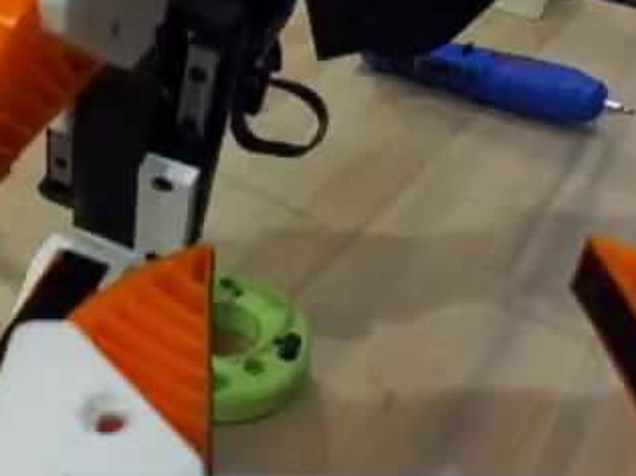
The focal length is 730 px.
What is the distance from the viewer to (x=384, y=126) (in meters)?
0.567

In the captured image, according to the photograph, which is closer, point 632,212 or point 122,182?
point 122,182

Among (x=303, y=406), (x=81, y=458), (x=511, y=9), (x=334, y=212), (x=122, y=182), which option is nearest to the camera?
(x=81, y=458)

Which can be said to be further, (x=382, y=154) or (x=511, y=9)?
(x=511, y=9)

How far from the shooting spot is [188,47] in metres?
0.207

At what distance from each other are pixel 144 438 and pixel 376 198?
39.4 cm

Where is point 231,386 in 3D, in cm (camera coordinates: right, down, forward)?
(-3.8, 6.4, 31.8)

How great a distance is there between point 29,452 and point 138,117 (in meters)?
0.128

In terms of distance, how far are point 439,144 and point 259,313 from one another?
0.262m

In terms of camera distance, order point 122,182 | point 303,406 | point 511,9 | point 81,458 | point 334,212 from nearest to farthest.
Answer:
point 81,458
point 122,182
point 303,406
point 334,212
point 511,9

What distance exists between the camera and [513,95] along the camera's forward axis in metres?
0.592

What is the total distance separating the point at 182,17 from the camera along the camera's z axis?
0.677 ft

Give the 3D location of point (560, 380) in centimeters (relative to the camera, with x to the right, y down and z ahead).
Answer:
(12.0, 7.1, 38.8)

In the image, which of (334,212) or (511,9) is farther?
(511,9)

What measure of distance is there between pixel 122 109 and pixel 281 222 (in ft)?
0.831

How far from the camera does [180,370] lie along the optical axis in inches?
4.85

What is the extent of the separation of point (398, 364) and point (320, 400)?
0.050m

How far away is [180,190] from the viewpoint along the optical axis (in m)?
0.229

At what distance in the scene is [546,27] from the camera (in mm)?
773

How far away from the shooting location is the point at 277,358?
0.335 m

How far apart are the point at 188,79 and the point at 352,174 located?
0.307 m

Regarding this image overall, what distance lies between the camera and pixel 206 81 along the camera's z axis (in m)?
0.210

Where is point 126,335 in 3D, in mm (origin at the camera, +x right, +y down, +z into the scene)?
(-34, 18, 129)
